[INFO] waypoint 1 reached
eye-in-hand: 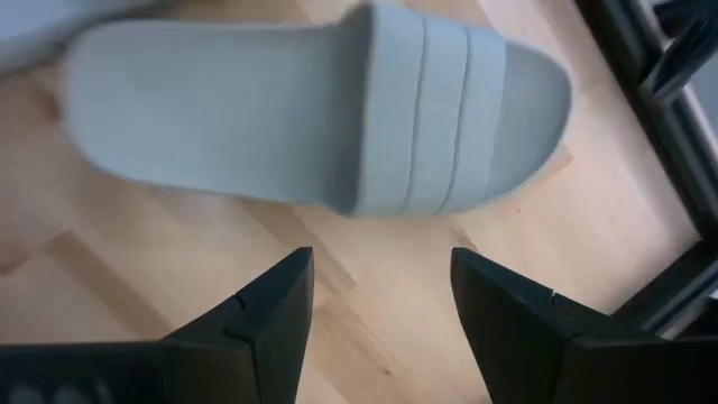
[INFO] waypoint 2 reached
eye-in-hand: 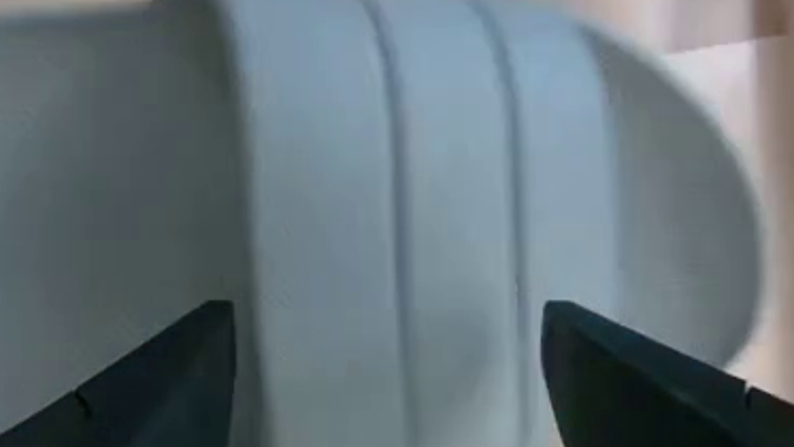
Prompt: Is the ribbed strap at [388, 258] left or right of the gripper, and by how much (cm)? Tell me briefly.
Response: 0.3 cm to the left.

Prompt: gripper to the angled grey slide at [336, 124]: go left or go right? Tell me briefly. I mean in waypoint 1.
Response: Should be left.

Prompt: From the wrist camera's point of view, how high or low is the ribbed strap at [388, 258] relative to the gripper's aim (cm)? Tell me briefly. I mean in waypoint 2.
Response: Looks like 1.1 cm up.

